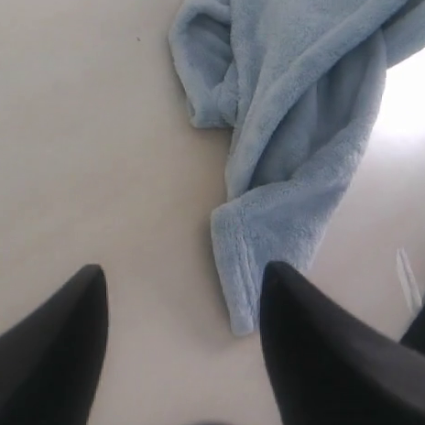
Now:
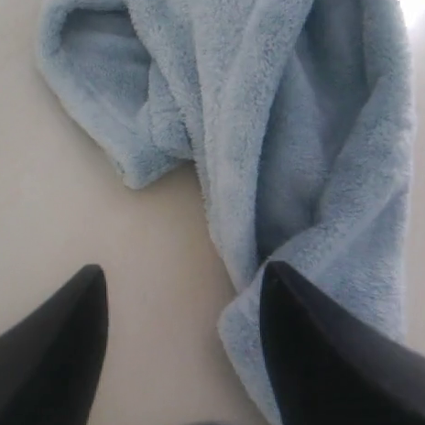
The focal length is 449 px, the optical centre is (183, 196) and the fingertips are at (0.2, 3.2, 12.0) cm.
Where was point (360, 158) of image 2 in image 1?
[326, 156]
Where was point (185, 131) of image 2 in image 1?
[236, 107]
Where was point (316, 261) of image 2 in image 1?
[278, 197]
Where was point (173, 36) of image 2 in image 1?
[252, 51]
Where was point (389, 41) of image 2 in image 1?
[369, 102]
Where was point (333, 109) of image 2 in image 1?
[324, 128]
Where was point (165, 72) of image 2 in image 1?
[239, 70]
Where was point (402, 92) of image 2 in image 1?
[363, 129]
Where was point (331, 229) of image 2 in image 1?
[293, 183]
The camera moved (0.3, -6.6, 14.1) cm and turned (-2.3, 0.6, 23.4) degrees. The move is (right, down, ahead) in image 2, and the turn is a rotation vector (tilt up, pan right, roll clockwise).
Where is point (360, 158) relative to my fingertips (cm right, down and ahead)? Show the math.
Same point in image 1: (326, 156)
Lens distortion: small
Without the rotation = (326, 156) rotated by (2.3, -0.6, -23.4) degrees = (291, 86)
Shift in y = 86 - 158 = -72 px
Pixels from centre = 86 - 196 = -110 px
Depth = (focal length * move down - pixels from centre * move ahead) / shift = (449 * (-6.6) - (-110) * 14.1) / (-72) = (-2963.4 - (-1551)) / (-72) = -1412.4 / (-72) = 19.6 cm
Right of the camera = (x - centre x) * depth / focal length = (360 - 183) * 19.6 / 449 = 7.7 cm
Down from the camera = (y - centre y) * depth / focal length = (158 - 196) * 19.6 / 449 = -1.7 cm
Offset = (right, down, depth) - fingertips = (7.7, -1.7, 19.6) - (0.2, 3.2, 12.0) = (7.5, -4.9, 7.6) cm
Would closing now pinch that exact spot? no
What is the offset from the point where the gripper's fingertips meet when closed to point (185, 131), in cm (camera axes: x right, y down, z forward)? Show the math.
Same point in image 1: (236, 107)
Lens distortion: small
Without the rotation = (236, 107) rotated by (2.3, -0.6, -23.4) degrees = (188, 76)
Shift in y = 76 - 131 = -55 px
Pixels from centre = 76 - 196 = -120 px
Depth = (focal length * move down - pixels from centre * move ahead) / shift = (449 * (-6.6) - (-120) * 14.1) / (-55) = (-2963.4 - (-1692)) / (-55) = -1271.4 / (-55) = 23.1 cm
Right of the camera = (x - centre x) * depth / focal length = (185 - 183) * 23.1 / 449 = 0.1 cm
Down from the camera = (y - centre y) * depth / focal length = (131 - 196) * 23.1 / 449 = -3.3 cm
Offset = (right, down, depth) - fingertips = (0.1, -3.3, 23.1) - (0.2, 3.2, 12.0) = (-0.1, -6.5, 11.1) cm
Would closing now pinch that exact spot? no
